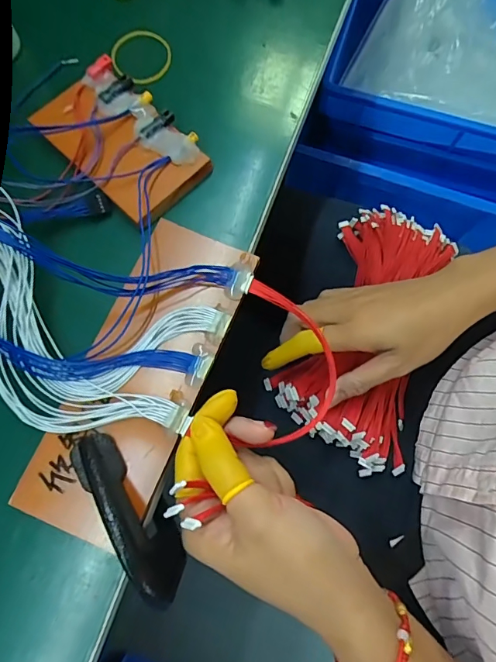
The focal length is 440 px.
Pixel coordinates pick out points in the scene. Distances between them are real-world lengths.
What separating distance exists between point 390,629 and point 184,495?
0.132m

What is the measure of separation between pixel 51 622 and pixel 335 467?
0.761ft

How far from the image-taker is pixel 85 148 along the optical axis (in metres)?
0.313

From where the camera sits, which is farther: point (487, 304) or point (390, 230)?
point (390, 230)

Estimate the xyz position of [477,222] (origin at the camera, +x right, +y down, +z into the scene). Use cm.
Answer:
(34.8, -16.4, 66.5)

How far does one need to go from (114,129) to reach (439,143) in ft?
1.776

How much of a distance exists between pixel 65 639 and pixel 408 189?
0.656 metres

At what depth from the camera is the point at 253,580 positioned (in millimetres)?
226

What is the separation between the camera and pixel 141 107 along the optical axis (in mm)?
319

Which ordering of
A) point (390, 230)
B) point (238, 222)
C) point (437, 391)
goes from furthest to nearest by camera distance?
point (390, 230) → point (437, 391) → point (238, 222)

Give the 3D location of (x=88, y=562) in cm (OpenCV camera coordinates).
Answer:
(-9.2, 13.3, 25.4)

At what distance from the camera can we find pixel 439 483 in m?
0.308

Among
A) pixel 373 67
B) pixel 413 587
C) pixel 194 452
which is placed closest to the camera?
pixel 194 452

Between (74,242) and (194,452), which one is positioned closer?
(194,452)

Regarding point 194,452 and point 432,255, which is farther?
point 432,255

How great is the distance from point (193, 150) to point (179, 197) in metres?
0.033

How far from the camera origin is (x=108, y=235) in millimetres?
315

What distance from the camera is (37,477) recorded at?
0.836ft

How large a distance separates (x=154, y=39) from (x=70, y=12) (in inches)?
8.87

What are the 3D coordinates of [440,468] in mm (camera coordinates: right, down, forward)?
(139, 99, 317)

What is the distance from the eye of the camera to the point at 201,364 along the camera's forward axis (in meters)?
0.270

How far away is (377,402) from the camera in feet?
1.307

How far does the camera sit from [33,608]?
24.6 centimetres
